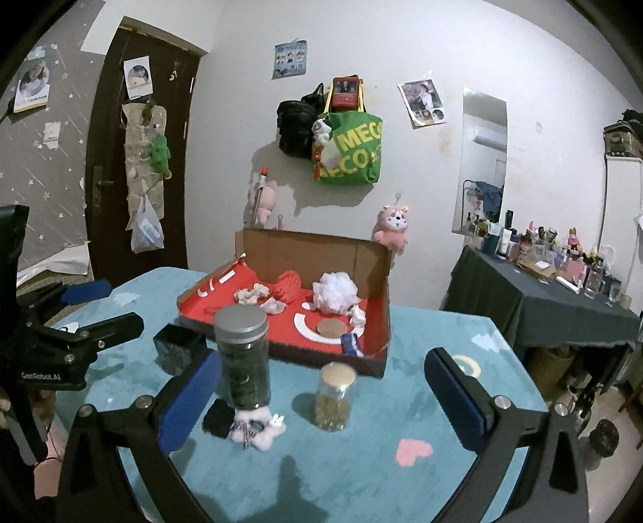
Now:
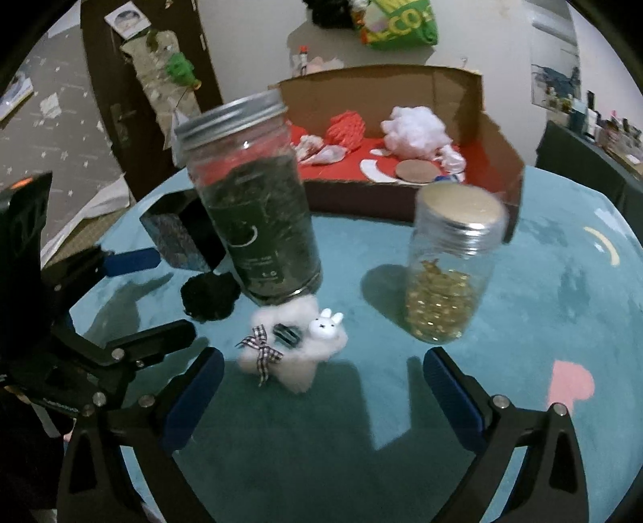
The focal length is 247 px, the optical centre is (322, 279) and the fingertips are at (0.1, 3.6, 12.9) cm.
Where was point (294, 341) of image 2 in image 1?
[261, 428]
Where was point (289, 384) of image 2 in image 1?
[260, 446]
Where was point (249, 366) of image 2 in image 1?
[239, 438]
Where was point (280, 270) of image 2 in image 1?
[254, 395]
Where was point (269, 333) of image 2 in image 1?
[247, 424]
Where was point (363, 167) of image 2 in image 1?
[296, 321]
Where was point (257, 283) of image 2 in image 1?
[241, 399]
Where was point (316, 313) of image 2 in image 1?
[270, 415]
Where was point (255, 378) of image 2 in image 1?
[242, 444]
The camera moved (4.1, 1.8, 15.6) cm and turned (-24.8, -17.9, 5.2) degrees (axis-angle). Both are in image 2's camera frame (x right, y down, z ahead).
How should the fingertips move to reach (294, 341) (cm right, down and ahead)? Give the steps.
Same point in image 1: (261, 428)
Lens distortion: too large to triangulate
Depth: about 13.2 cm
Right of the camera = (x - centre x) * depth / focal length = (294 - 322) * 13.2 / 247 = -1.5 cm
Down from the camera = (y - centre y) * depth / focal length = (341 - 279) * 13.2 / 247 = 3.3 cm
From the fingertips = (right, down, depth) - fingertips = (-1.5, 3.3, 13.2) - (0.1, 3.6, 12.9) = (-1.6, -0.3, 0.3) cm
Between the fingers? yes
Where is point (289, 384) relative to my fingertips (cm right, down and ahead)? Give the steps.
Same point in image 1: (260, 446)
Lens distortion: too large to triangulate
Depth: about 11.5 cm
Right of the camera: about -1.6 cm
Down from the camera: about 5.3 cm
From the fingertips = (right, down, depth) - fingertips = (-1.6, 5.3, 11.5) - (0.1, 3.6, 12.9) = (-1.7, 1.7, -1.4) cm
Between the fingers? maybe
